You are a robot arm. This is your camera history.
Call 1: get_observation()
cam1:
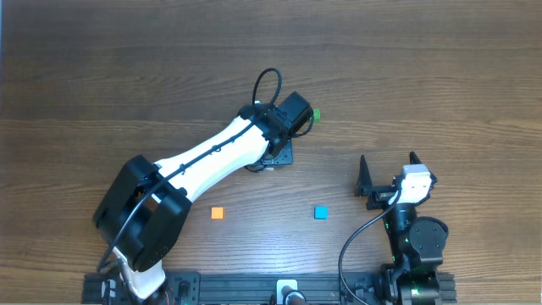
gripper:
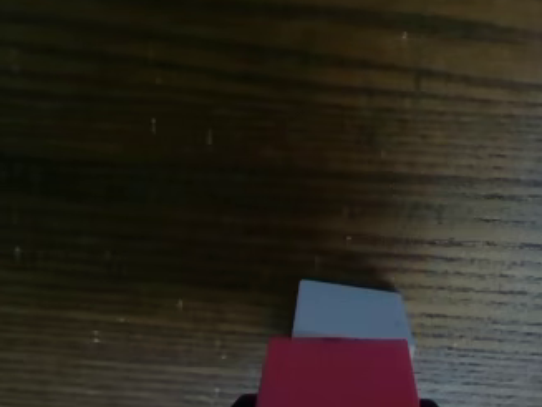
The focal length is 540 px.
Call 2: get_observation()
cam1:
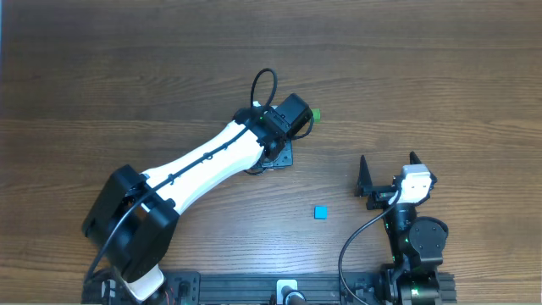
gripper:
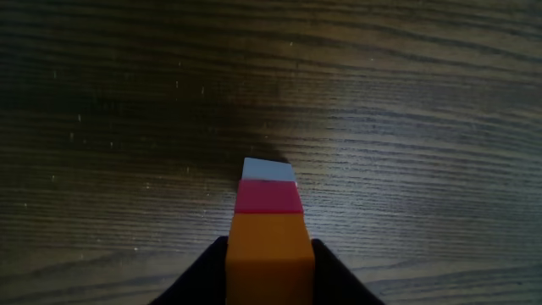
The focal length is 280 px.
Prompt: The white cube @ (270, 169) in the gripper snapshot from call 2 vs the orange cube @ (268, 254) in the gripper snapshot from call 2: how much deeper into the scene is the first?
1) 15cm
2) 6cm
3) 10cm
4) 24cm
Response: 2

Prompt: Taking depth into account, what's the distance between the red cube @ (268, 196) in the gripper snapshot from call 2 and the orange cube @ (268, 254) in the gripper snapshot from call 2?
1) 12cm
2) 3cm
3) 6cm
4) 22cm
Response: 2

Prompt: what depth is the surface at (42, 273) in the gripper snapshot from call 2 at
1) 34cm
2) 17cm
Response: 2

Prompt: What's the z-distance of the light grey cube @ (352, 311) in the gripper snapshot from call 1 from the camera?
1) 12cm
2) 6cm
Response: 1

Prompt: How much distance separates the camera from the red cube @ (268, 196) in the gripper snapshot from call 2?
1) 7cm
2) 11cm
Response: 2

